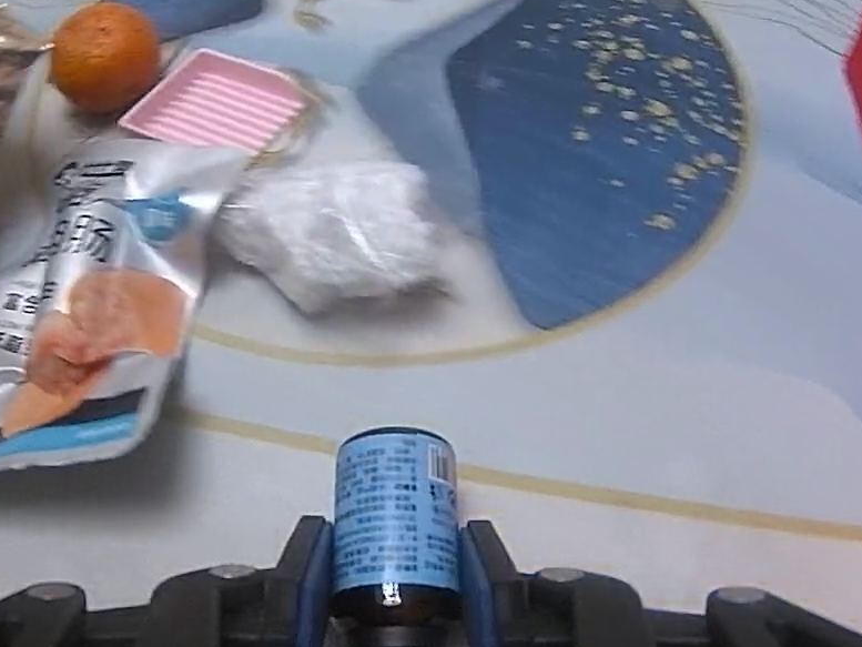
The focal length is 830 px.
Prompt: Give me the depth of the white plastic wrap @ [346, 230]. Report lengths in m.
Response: Approximately 0.20 m.

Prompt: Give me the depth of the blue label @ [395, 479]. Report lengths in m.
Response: Approximately 0.14 m.

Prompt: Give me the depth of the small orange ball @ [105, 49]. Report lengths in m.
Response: Approximately 0.24 m.

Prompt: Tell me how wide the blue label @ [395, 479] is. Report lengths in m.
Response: I'd say 0.02 m.

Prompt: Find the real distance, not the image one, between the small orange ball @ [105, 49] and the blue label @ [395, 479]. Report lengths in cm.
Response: Somewhere around 18 cm.

